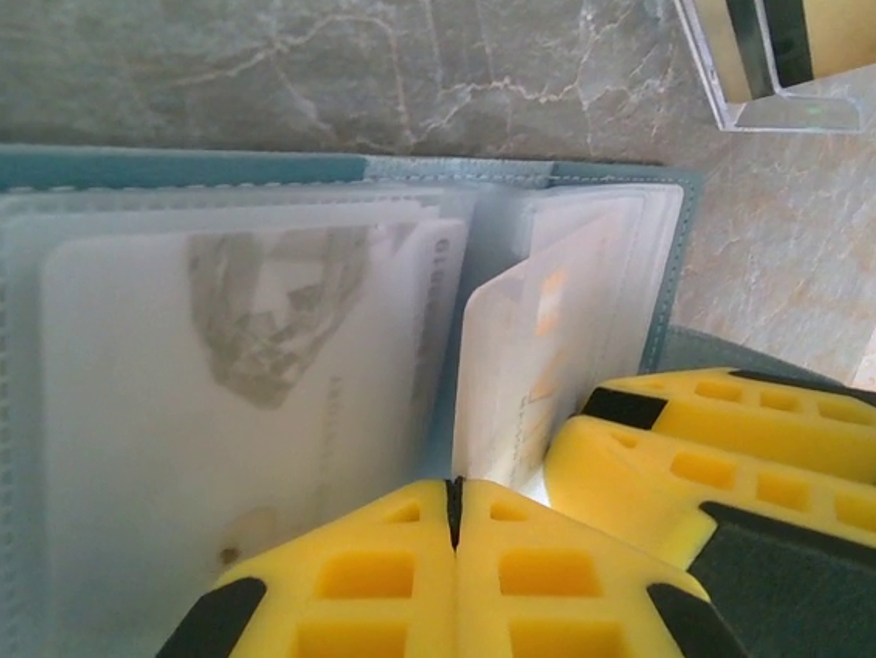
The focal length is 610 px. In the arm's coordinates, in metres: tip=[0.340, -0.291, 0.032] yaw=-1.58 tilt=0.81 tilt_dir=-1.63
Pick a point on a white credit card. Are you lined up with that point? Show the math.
White credit card: at (516, 364)
Where the gripper would land if lowered vertically: (401, 474)
Gap right in the picture ≈ 0.022 m
Gap up in the picture ≈ 0.013 m
Picture right, in the arm's axes = (cos(yaw), sin(yaw)) = (cos(-1.58), sin(-1.58)) = (-0.009, -1.000)
Picture up, in the arm's axes = (-sin(yaw), cos(yaw)) = (1.000, -0.009)
Move = gap right · picture right + gap up · picture up = 0.022 · (-0.009, -1.000) + 0.013 · (1.000, -0.009) = (0.013, -0.022) m
New position = tip + move = (0.340, -0.291) + (0.013, -0.022) = (0.353, -0.313) m
Distance to move = √(0.013² + (-0.022)²) = 0.026 m
Lined up (within 0.02 m)? 0.026 ≥ 0.02, so no
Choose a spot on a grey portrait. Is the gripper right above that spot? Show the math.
Grey portrait: at (266, 318)
Where the gripper would land if lowered vertically: (401, 474)
Gap right in the picture ≈ -0.018 m
Gap up in the picture ≈ 0.039 m
Picture right, in the arm's axes = (cos(yaw), sin(yaw)) = (cos(-1.58), sin(-1.58)) = (-0.009, -1.000)
Picture up, in the arm's axes = (-sin(yaw), cos(yaw)) = (1.000, -0.009)
Move = gap right · picture right + gap up · picture up = -0.018 · (-0.009, -1.000) + 0.039 · (1.000, -0.009) = (0.039, 0.018) m
New position = tip + move = (0.340, -0.291) + (0.039, 0.018) = (0.379, -0.273) m
Distance to move = √(0.039² + 0.018²) = 0.043 m
Lined up (within 0.02 m)? 0.043 ≥ 0.02, so no
